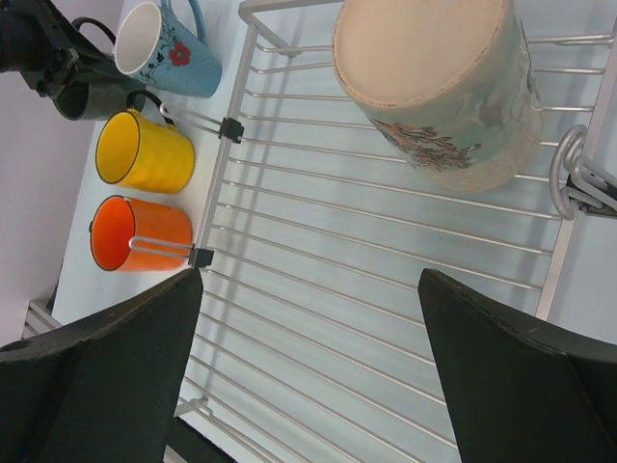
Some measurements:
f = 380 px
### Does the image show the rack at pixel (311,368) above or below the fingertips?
below

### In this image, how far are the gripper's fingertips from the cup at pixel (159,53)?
about 35.7 cm

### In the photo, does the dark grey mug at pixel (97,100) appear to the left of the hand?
yes

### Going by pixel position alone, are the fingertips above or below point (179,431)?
above

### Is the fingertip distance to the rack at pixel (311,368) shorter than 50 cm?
yes

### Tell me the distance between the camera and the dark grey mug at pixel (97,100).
about 45.2 cm

